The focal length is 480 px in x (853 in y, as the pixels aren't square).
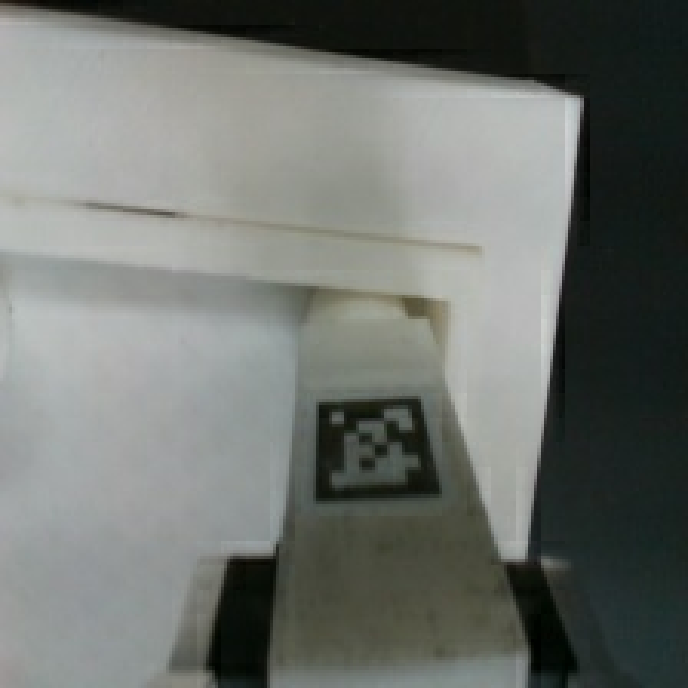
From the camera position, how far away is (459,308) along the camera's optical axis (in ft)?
0.386

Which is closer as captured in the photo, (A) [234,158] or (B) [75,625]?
(A) [234,158]

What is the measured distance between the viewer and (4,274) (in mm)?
137

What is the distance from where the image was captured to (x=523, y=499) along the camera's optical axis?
129mm

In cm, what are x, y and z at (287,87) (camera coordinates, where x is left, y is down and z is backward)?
(1.3, -3.1, -10.6)

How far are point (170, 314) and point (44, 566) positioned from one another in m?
0.066

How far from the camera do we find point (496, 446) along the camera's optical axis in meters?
0.126

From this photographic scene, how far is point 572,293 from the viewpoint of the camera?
0.488 feet

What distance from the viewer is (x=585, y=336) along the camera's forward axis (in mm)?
152

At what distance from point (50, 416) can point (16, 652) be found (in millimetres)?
53

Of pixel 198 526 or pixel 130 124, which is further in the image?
pixel 198 526

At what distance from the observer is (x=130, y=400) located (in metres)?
0.147

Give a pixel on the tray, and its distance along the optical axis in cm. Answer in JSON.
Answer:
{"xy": [185, 370], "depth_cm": 14.6}

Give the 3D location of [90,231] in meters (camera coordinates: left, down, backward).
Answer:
(0.058, -0.013, -0.109)

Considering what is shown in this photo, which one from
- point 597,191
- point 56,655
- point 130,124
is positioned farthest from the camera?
point 56,655

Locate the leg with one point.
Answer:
[376, 446]

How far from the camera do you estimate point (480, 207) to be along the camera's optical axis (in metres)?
0.113

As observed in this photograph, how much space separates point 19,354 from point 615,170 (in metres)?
0.177

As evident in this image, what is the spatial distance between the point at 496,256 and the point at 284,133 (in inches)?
2.05
